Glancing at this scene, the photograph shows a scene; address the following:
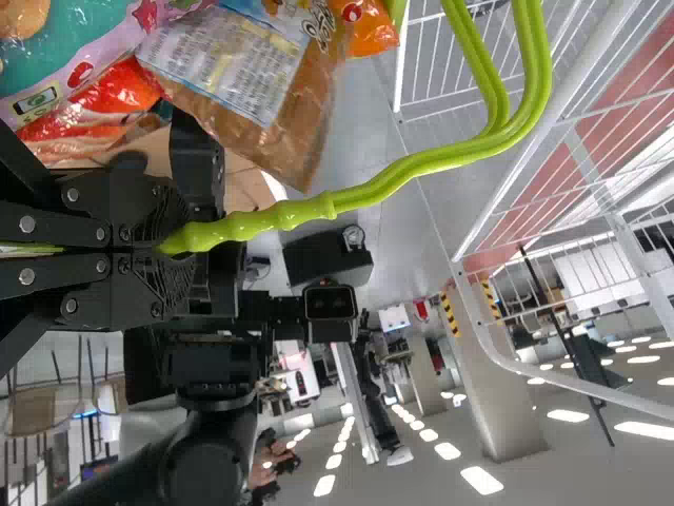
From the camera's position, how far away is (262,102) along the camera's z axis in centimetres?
20.9

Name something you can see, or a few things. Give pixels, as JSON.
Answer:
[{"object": "handle", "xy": [305, 210]}]

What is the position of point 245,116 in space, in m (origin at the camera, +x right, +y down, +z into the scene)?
(-0.045, -0.066, 0.206)

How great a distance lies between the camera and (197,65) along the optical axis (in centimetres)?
20.8

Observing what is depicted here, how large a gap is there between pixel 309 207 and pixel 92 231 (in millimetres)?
78

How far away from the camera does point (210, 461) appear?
33.9 cm

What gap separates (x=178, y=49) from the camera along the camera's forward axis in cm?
21.0

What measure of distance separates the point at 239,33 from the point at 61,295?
157mm

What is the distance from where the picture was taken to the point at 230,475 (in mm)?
342

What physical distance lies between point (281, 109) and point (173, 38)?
67 mm

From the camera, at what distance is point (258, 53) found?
0.699 ft

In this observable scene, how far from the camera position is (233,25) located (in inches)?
8.44

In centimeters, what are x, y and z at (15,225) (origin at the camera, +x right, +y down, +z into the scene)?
(-8.5, -0.6, 10.9)

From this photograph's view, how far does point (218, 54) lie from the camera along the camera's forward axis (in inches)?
8.23
